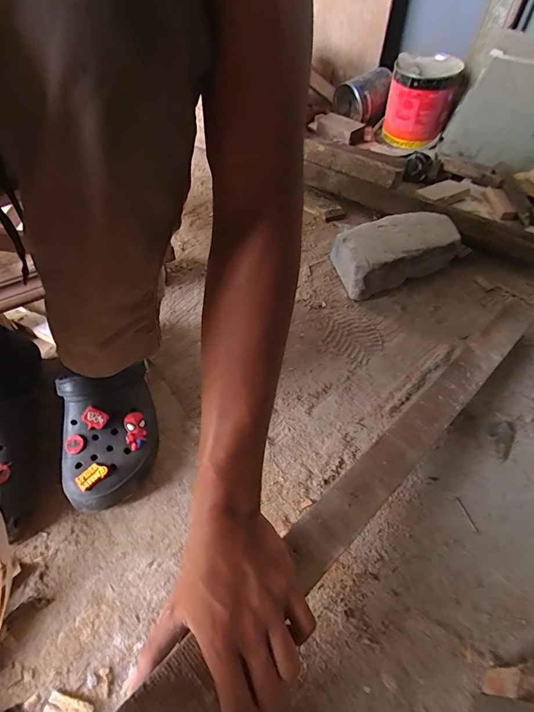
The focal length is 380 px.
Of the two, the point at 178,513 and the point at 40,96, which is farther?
the point at 178,513

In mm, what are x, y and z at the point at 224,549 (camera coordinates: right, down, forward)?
(-32, 145, 283)

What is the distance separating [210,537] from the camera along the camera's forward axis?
287 mm

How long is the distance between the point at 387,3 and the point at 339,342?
939 millimetres

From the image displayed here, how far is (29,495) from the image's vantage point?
42.2 centimetres

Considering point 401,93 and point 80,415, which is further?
point 401,93

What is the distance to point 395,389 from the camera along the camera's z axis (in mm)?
532

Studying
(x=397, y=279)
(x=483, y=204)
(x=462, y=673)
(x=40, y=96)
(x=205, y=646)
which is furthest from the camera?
(x=483, y=204)

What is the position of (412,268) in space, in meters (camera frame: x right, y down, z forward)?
(0.248, -0.150, 0.644)

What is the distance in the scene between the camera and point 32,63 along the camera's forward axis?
0.475 feet

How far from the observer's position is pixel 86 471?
1.324 ft

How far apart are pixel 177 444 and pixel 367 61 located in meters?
1.12

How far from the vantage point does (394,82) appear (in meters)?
0.89

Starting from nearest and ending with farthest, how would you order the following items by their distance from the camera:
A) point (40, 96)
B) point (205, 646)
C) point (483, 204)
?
point (40, 96) → point (205, 646) → point (483, 204)

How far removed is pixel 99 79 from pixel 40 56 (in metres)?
0.02

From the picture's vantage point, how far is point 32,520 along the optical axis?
1.362 feet

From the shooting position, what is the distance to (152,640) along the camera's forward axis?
0.920 ft

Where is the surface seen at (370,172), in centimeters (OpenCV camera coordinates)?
(20.7, -36.7, 75.8)

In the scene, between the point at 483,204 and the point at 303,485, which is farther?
the point at 483,204

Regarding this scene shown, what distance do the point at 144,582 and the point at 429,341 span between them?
505 mm

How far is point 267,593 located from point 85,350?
0.775 ft

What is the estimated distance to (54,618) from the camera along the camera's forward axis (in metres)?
0.37

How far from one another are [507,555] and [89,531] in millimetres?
456
